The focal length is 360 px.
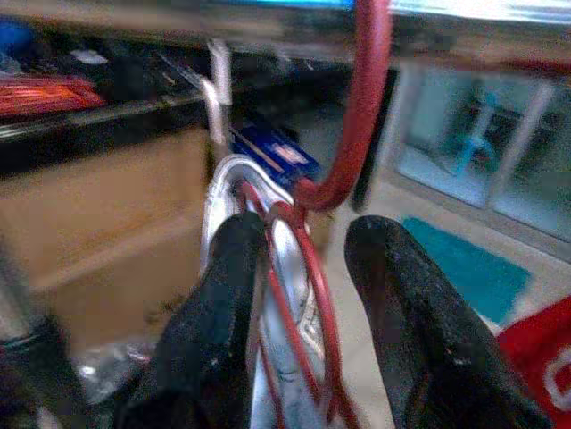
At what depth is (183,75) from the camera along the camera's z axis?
0.708 m

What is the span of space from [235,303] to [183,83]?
705 millimetres

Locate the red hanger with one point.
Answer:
(351,134)

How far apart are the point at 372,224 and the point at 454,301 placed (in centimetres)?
2.9

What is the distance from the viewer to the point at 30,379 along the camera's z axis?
207 millimetres

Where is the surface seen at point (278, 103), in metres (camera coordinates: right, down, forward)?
(-0.016, -0.254, 0.852)

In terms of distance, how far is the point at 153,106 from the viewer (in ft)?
2.114

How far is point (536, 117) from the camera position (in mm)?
1147

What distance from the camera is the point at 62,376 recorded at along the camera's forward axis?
0.222 m

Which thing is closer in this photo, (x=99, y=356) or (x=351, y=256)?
(x=351, y=256)

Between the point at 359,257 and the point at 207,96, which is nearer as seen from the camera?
the point at 359,257

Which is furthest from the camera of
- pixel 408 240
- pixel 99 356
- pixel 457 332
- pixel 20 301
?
pixel 99 356

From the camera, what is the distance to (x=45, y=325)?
0.661ft

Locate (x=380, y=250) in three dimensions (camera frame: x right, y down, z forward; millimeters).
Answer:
(21, 9, 82)

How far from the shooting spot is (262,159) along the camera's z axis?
921 millimetres

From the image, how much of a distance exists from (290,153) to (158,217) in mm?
375

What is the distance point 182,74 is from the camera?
0.710 metres

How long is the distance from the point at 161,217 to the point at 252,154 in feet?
0.903
